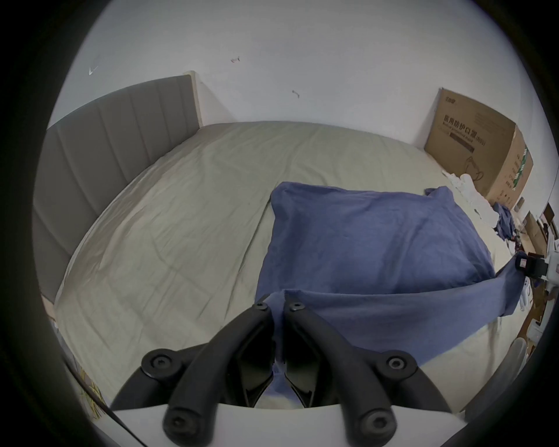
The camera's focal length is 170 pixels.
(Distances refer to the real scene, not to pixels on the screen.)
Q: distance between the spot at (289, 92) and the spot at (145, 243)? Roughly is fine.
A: 95 cm
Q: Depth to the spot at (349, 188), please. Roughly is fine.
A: 37 cm
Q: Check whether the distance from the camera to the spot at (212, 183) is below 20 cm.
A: No
